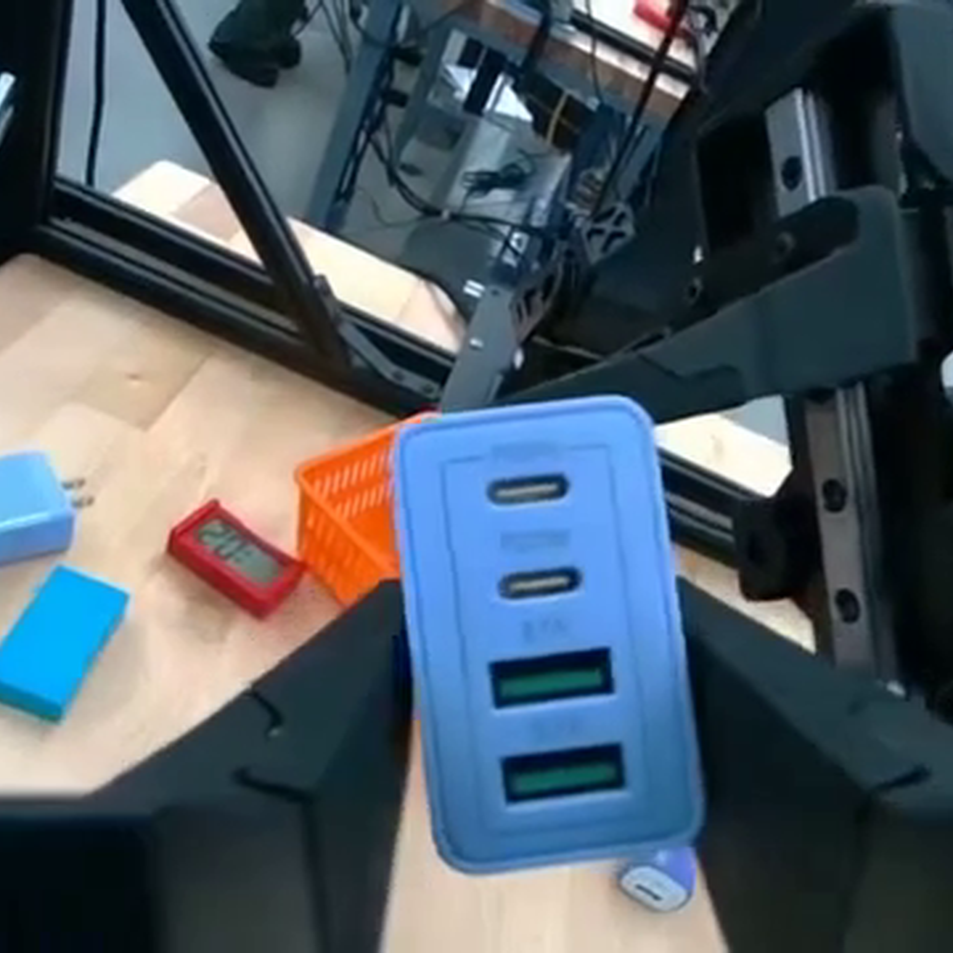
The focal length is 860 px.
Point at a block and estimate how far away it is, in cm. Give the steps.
Pixel: (43, 660)
Edges: (14, 705), (92, 577)
Span in the image = sqrt((92 - 14)^2 + (705 - 577)^2) = 150 px
True span ≈ 6.2 cm
Distance from the camera = focal length * true span / span in the image = 860 * 6.2 / 150 = 35.5 cm
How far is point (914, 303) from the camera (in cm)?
14.2
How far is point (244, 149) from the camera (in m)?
0.496
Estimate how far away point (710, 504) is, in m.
0.625
